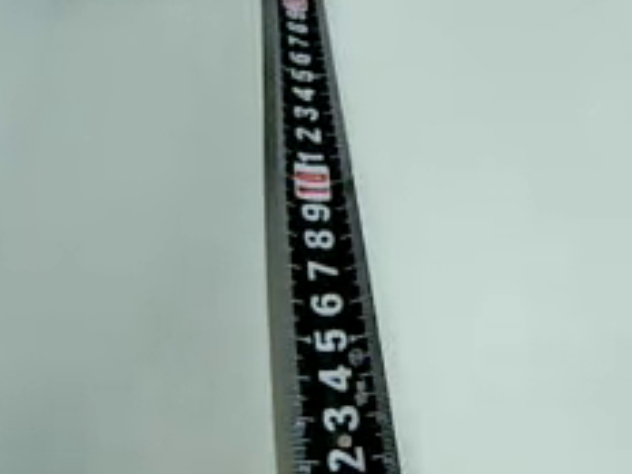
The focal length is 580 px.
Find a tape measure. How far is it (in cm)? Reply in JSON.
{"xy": [330, 385], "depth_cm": 13.7}
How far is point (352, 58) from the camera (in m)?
0.213
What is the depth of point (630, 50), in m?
0.220
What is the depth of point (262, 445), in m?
0.133
